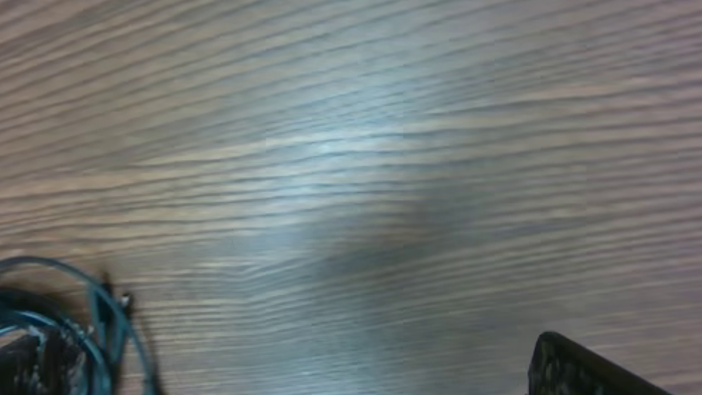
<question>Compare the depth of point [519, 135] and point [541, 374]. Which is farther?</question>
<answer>point [519, 135]</answer>
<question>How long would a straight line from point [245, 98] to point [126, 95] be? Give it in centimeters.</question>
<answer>7.6</answer>
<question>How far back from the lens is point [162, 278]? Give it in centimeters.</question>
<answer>28.0</answer>
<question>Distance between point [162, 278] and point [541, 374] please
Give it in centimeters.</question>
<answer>24.0</answer>
